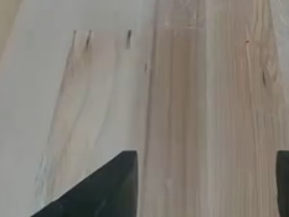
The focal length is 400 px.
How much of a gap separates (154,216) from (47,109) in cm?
9.0

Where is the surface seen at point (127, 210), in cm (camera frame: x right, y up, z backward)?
(-0.4, -2.2, -8.7)

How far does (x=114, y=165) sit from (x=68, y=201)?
2.2cm

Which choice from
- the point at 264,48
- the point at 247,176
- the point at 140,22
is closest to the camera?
the point at 247,176

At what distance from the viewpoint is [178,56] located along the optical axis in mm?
248

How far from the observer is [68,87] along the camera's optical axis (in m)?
0.24

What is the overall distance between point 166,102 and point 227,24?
2.88 inches

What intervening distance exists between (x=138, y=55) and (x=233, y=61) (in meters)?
0.06

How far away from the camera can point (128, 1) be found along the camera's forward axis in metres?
0.28

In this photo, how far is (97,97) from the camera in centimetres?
23.7

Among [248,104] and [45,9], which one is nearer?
[248,104]

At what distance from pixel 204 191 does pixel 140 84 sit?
7.5 centimetres

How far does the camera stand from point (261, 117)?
0.712 feet

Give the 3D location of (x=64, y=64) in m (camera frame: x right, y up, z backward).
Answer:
(-0.049, 0.027, -0.254)

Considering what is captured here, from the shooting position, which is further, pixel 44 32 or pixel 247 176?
pixel 44 32

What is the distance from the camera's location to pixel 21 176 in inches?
8.43

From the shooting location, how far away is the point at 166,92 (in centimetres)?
23.4

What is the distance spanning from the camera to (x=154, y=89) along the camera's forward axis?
236mm

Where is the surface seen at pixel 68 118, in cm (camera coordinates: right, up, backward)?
(-4.2, -0.5, -23.1)

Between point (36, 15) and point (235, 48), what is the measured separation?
139 millimetres

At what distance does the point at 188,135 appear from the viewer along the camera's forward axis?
0.708 feet

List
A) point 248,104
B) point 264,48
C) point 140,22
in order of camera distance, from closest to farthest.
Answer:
point 248,104, point 264,48, point 140,22

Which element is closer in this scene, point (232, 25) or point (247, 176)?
point (247, 176)
